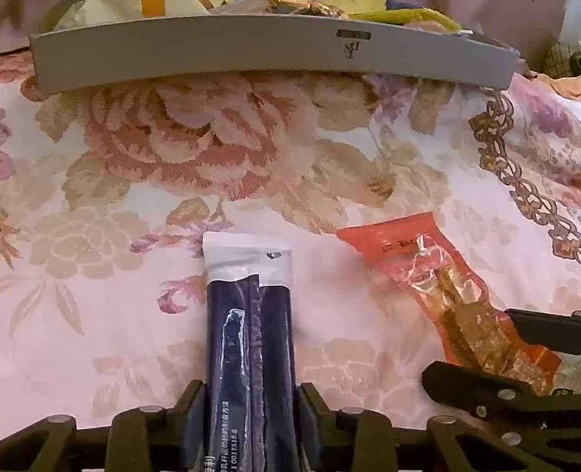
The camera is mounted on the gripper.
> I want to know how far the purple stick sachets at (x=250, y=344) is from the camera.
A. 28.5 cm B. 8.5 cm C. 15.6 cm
C
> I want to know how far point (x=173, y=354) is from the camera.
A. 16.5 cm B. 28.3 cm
A
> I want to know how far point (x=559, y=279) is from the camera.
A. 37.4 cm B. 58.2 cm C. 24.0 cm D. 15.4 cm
C
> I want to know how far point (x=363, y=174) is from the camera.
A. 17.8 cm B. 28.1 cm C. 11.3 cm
B
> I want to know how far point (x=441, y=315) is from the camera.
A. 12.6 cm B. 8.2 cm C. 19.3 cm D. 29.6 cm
C
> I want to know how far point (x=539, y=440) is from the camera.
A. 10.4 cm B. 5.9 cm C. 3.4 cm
A
